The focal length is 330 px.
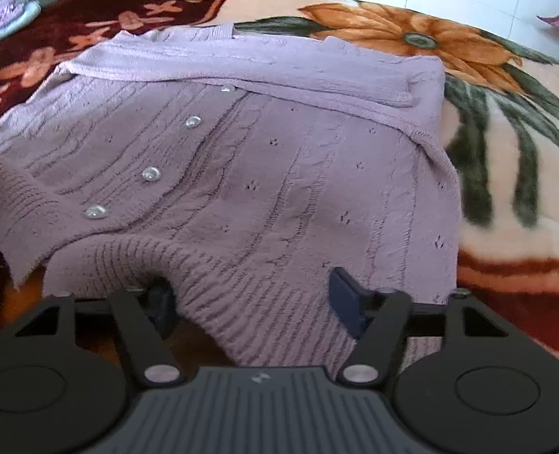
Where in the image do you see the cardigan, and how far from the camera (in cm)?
[262, 183], 23.1 cm

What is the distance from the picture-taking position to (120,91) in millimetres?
304

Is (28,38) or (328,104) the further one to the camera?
(28,38)

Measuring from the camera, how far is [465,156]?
0.265 m

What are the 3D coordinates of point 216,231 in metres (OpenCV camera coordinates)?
(-0.037, 0.003, 0.196)

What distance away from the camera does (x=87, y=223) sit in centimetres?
15.2

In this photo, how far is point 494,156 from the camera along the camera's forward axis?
0.267m

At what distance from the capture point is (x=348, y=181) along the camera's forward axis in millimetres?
236

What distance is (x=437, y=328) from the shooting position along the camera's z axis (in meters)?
0.085

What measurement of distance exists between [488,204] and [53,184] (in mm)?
331

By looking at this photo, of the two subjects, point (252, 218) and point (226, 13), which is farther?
point (226, 13)

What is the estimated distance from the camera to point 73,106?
280 millimetres

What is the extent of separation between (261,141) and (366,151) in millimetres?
84

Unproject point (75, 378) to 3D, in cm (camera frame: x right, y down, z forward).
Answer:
(-3.7, 3.0, 5.0)

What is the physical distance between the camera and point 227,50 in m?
0.358

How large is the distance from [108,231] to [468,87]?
1.446 ft

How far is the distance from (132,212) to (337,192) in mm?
135

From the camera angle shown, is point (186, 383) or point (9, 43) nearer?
point (186, 383)
